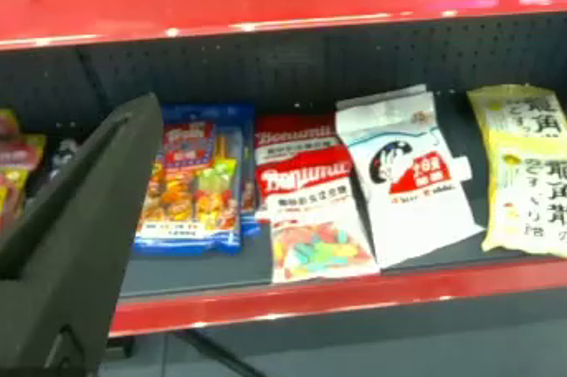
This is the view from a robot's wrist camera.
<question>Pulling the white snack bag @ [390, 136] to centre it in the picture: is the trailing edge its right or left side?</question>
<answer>right</answer>
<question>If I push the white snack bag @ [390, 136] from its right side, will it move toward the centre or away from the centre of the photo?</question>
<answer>toward the centre</answer>
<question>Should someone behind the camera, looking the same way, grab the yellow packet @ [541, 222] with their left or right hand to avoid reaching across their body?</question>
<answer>right</answer>
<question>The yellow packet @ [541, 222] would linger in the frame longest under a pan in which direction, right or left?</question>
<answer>right</answer>
